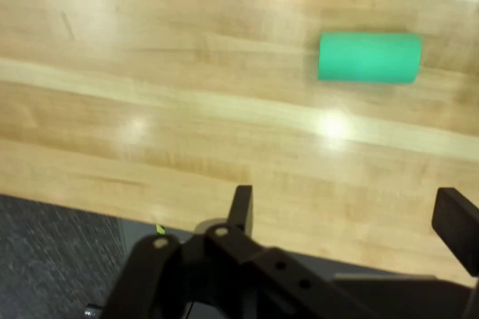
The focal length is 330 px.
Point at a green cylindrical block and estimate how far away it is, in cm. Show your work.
Location: (362, 57)
Edges: (319, 54), (420, 59)
Apparent span = √((420 − 319)² + (59 − 54)²) = 101 px
Physical span ≈ 7.3 cm
Depth = focal length × physical span / apparent span = 330 × 7.3 / 101 = 23.9 cm
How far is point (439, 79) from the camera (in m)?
0.281
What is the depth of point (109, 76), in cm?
32.4
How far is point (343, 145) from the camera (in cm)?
33.0
